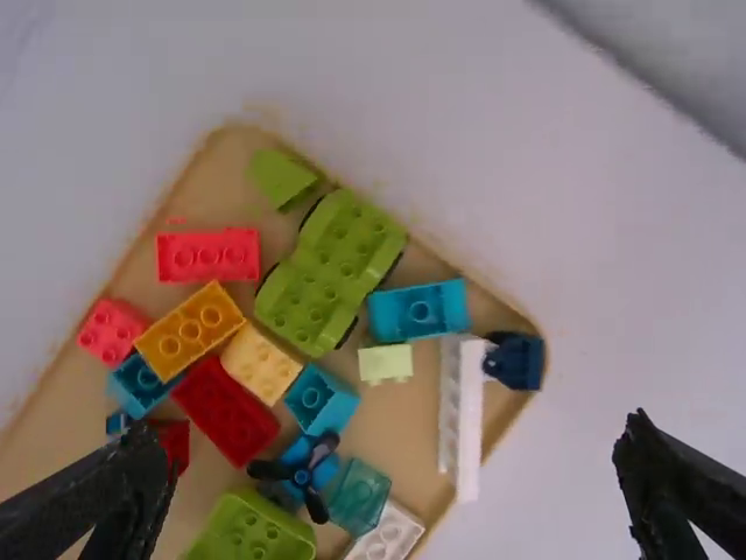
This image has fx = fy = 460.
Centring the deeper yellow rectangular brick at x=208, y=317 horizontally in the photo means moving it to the right.
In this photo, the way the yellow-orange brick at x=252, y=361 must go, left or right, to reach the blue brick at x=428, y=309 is right.
